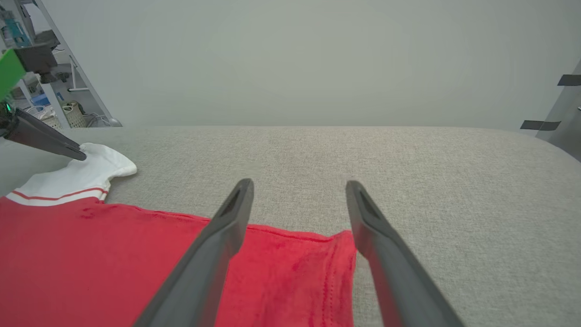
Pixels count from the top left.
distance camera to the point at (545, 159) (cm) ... 27
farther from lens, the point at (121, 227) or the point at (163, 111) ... point at (163, 111)
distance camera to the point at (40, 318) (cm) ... 17
